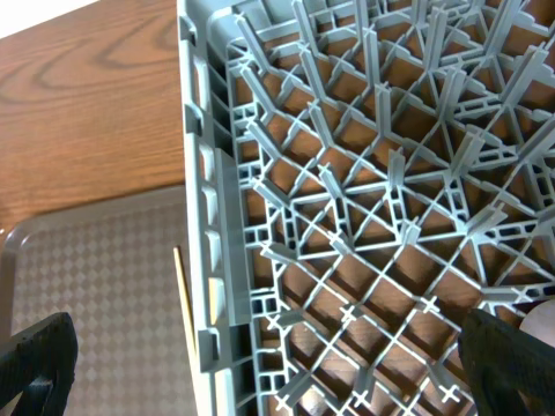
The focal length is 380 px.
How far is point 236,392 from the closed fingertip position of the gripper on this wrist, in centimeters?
23.9

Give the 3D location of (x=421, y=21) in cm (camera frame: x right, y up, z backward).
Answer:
(14.0, 18.2, -36.5)

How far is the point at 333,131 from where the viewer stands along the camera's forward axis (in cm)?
37.2

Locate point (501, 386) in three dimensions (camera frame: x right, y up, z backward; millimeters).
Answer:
(48, -38, -81)

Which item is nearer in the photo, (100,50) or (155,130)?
(155,130)

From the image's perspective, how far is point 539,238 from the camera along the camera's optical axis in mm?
303

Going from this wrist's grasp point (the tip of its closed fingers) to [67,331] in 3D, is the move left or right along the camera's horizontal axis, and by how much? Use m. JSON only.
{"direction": "left", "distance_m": 0.048}

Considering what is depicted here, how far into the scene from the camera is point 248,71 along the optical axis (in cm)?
32.9

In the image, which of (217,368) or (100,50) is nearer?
(217,368)

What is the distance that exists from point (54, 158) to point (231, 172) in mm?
272

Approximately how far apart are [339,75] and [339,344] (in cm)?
26.2

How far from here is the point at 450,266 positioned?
309 millimetres

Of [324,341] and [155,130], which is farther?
[155,130]

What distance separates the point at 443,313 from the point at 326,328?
0.099 meters

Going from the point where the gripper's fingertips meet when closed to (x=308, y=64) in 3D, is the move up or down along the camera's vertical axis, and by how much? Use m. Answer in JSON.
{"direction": "up", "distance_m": 0.159}

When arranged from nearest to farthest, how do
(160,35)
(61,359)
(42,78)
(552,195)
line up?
(61,359) < (552,195) < (160,35) < (42,78)

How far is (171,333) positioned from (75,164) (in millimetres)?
253

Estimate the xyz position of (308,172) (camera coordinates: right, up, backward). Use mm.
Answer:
(29, 34, -362)

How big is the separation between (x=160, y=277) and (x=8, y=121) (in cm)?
35.0

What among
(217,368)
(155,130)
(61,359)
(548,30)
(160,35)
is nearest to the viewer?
(61,359)

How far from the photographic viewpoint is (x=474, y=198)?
325 millimetres

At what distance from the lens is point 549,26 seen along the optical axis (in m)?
0.338

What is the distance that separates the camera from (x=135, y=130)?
17.94 inches

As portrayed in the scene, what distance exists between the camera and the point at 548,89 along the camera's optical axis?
1.075 ft

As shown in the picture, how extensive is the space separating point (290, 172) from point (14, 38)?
0.506 m

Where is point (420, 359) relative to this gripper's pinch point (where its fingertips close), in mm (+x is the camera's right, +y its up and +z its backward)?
(117, -88, -208)

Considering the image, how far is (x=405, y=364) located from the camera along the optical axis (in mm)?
314
